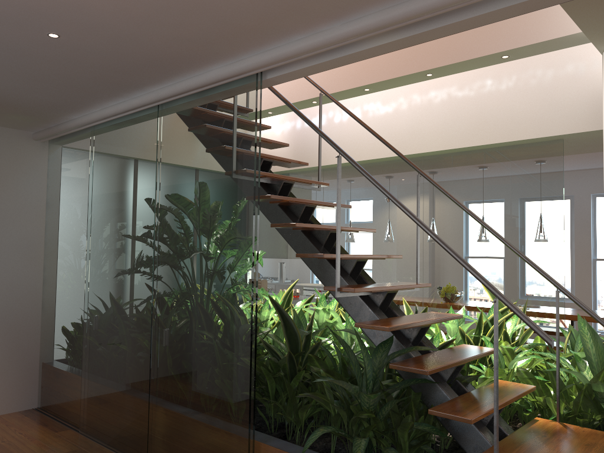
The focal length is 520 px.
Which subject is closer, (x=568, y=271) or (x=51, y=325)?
(x=51, y=325)

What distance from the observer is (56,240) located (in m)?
4.35

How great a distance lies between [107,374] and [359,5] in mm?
2912

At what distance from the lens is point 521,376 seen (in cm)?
303

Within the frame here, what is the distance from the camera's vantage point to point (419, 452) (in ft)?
7.95

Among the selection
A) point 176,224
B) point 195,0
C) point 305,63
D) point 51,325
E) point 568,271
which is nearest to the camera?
point 195,0

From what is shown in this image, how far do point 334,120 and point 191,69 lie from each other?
8.82 feet

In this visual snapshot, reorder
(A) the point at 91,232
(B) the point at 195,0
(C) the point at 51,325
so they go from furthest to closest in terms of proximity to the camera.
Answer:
(C) the point at 51,325 > (A) the point at 91,232 > (B) the point at 195,0

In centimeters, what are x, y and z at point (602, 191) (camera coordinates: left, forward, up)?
(-455, 793, 53)

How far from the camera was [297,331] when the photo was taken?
3198 mm

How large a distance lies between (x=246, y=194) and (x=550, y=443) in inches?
72.3

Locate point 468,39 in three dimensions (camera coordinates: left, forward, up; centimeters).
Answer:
(-115, 362, 130)

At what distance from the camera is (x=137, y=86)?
318cm

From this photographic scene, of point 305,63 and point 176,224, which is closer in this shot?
point 305,63

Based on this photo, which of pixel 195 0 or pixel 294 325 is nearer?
pixel 195 0

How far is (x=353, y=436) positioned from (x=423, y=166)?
9.67ft

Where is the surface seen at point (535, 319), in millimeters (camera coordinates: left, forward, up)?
(-1834, 4101, -728)

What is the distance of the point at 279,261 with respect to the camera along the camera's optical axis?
6.01 m

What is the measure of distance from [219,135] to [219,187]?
291mm

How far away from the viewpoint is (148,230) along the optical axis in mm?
3353

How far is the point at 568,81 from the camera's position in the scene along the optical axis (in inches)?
153

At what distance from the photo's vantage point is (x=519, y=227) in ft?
13.8

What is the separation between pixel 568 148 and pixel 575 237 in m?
4.36
